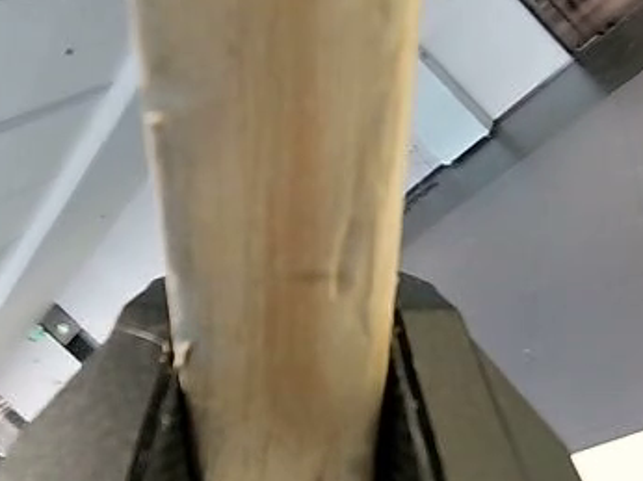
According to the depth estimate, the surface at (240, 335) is 6 cm from the camera.
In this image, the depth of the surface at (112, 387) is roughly 6 cm.
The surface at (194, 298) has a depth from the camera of 6 cm.
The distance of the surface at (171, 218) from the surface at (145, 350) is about 2 cm.
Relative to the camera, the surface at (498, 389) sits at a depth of 6 cm.
